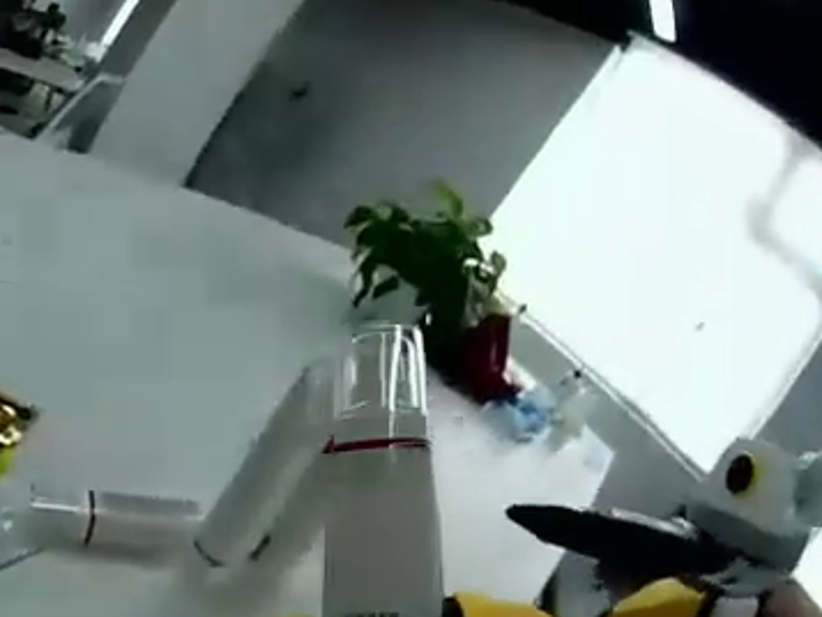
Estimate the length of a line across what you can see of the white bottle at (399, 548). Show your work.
Real size ~ 2.7 cm
Edges: (326, 549), (441, 548)
Size in the image = sqrt((441 - 326)**2 + (549 - 548)**2) = 115 px
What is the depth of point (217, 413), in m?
0.476
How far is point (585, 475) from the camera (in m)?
1.158
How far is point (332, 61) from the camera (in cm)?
290.3
